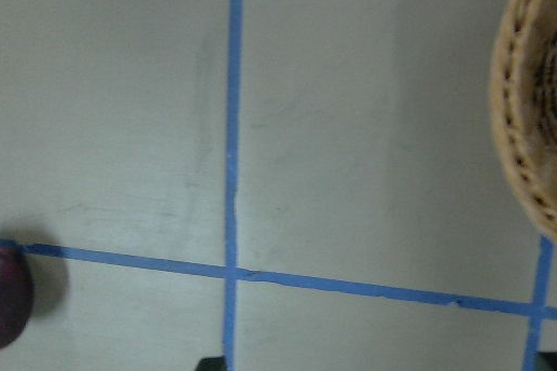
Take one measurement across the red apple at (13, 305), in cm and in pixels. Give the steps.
Actual size ~ 7.7 cm
Edges: (13, 246), (13, 340)
Size in the image = 340 - 246 = 94 px
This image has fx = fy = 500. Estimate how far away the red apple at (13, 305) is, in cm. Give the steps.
Depth = focal length * actual size / size in the image = 500 * 7.7 / 94 = 41.0 cm
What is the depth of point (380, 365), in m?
0.398
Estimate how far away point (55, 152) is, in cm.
40.4
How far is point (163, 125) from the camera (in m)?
0.386
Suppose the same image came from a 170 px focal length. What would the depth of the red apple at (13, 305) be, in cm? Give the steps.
Depth = focal length * actual size / size in the image = 170 * 7.7 / 94 = 13.9 cm
